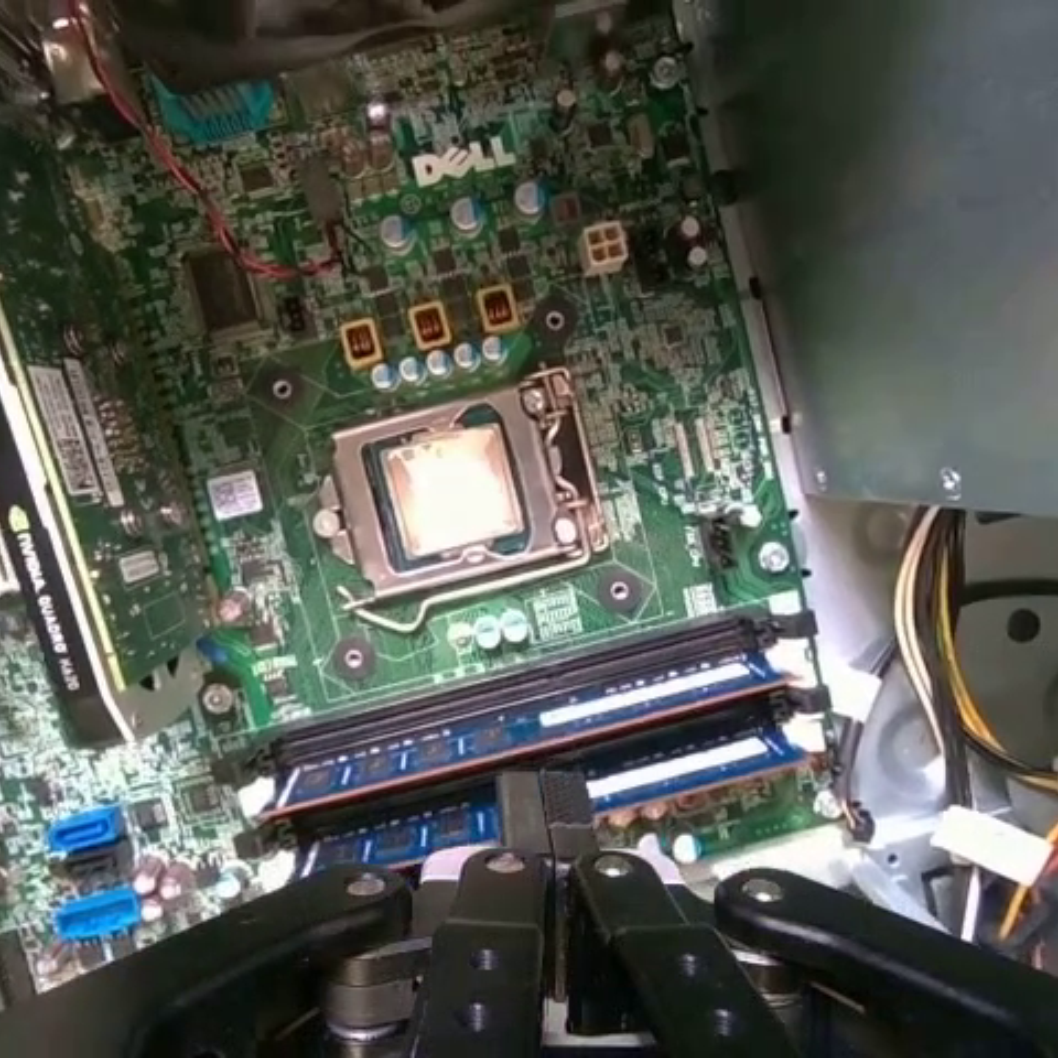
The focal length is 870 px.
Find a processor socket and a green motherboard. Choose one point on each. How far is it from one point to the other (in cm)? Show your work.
Processor socket: at (463, 490), depth ≈ 23.1 cm
Green motherboard: at (470, 318), depth ≈ 23.0 cm
Offset across the image ≈ 4.5 cm
Depth offset = 23.1 - 23.0 = 0.1 cm
Straight-line distance = √(offset across the image² + depth offset²) = √(4.5² + 0.1²) = 4.5 cm
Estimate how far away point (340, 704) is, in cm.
23.9
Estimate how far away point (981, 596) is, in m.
0.249
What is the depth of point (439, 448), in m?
0.230
